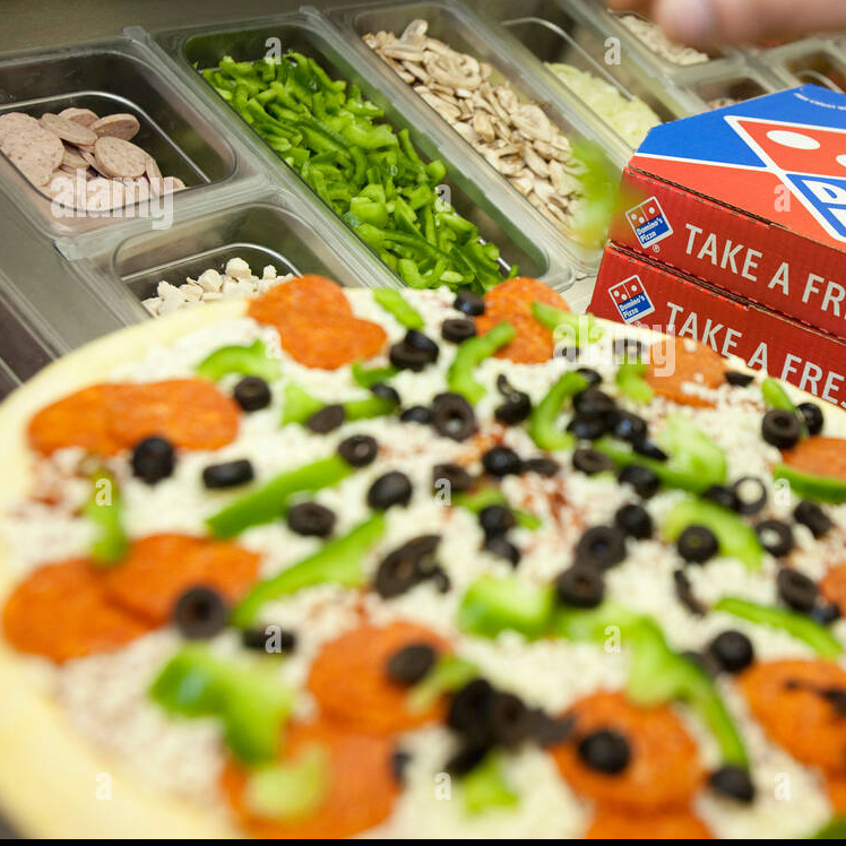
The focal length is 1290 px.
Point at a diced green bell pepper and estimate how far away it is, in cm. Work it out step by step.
Position in the image: (316, 569)
Edge pixels: (232, 616), (383, 532)
Apparent size = √((383 − 232)² + (616 − 532)²) = 173 px
True size ≈ 4.8 cm
Distance from the camera = focal length × true size / apparent size = 1290 × 4.8 / 173 = 35.8 cm
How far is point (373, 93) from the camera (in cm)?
77.4
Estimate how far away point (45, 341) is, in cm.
52.1
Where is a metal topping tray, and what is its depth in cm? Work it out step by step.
Position in the image: (398, 117)
Edge pixels: (163, 31), (571, 269)
Apparent size = √((571 − 163)² + (269 − 31)²) = 472 px
True size ≈ 27.6 cm
Distance from the camera = focal length × true size / apparent size = 1290 × 27.6 / 472 = 75.4 cm
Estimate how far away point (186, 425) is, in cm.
38.4
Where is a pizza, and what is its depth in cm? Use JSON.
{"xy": [480, 594], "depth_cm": 35.5}
